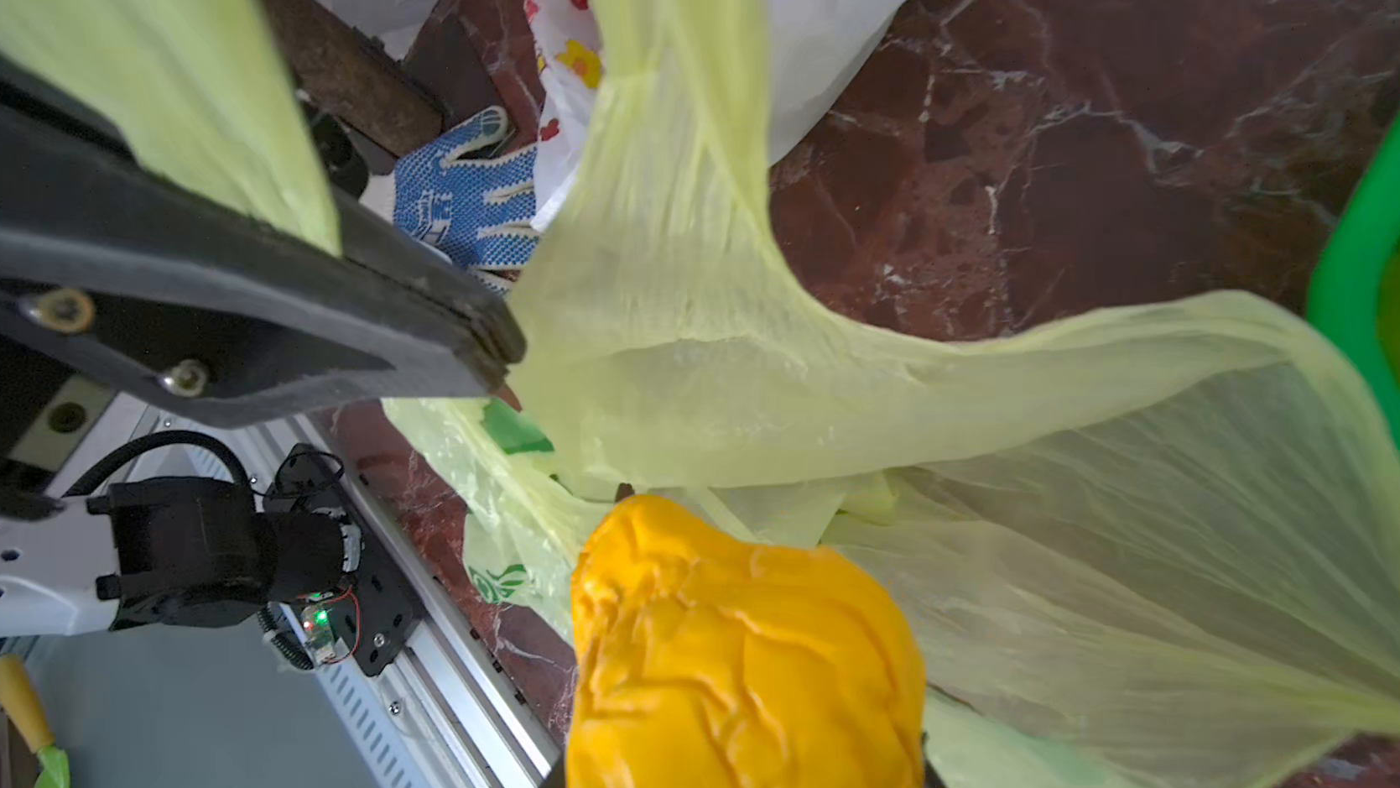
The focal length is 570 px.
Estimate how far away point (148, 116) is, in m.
0.072
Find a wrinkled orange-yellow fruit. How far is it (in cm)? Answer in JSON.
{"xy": [746, 731], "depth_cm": 6.8}
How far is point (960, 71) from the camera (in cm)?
33.8
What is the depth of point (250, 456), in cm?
53.2
